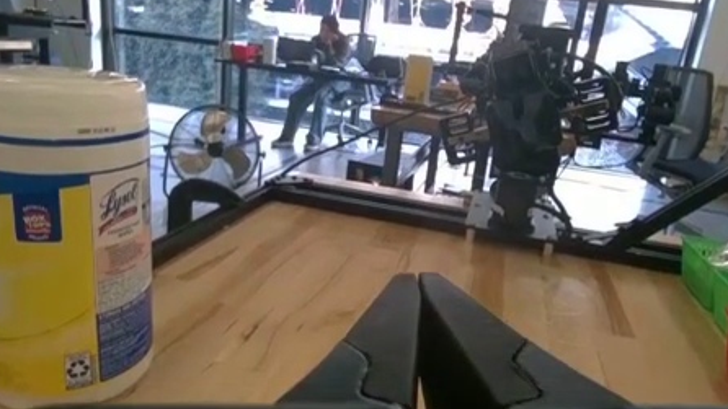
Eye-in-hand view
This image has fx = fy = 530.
1. Check which of the point at 75,212 and the point at 629,5 is farther from the camera.
point at 629,5
2. Need depth of the point at 541,259 from the camera. (in cm) Roughly is fine. Leave out the unit.
70
3. How far does the camera sit from the point at 67,31 in cm? Roughly is fine. Leave out the unit.
401
